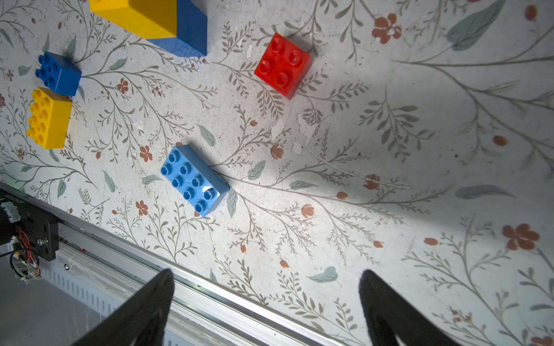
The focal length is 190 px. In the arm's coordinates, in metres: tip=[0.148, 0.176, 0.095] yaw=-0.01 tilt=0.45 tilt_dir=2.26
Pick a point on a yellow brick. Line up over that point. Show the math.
Yellow brick: pixel (50, 109)
Where the gripper would land: (298, 215)
Offset right in the picture ≈ -0.295 m
Offset up in the picture ≈ 0.098 m
Picture right, in the arm's axes = (cos(yaw), sin(yaw)) = (cos(-0.01), sin(-0.01)) = (1.000, -0.010)
Picture up, in the arm's axes = (-sin(yaw), cos(yaw)) = (0.010, 1.000)
Move = offset right × picture right + offset up × picture up = -0.295 × (1.000, -0.010) + 0.098 × (0.010, 1.000) = (-0.294, 0.101) m
Goal = tip + move = (0.148, 0.176) + (-0.294, 0.101) = (-0.146, 0.277) m
Distance to move = √((-0.294)² + 0.101²) = 0.311 m
Already lined up (within 0.02 m)? 0.311 ≥ 0.02, so no
